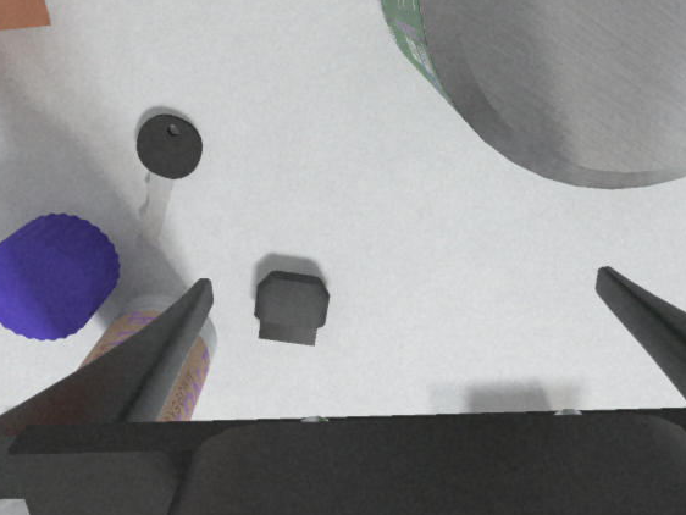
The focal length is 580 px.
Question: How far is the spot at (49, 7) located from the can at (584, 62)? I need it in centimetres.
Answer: 17.9

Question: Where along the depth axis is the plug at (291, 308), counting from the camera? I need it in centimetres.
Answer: 22.5

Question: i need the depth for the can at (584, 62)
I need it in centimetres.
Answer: 8.1

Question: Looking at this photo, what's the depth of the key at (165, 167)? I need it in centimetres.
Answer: 21.0

